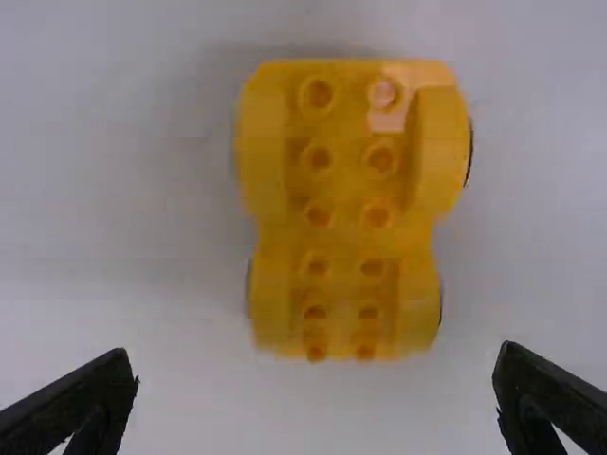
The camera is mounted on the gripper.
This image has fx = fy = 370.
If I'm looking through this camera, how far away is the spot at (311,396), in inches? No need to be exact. Approximately 6 inches
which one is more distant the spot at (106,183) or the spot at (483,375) The spot at (483,375)
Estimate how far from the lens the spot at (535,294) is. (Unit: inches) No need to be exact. Approximately 6 inches
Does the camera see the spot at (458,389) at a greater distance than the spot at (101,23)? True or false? True
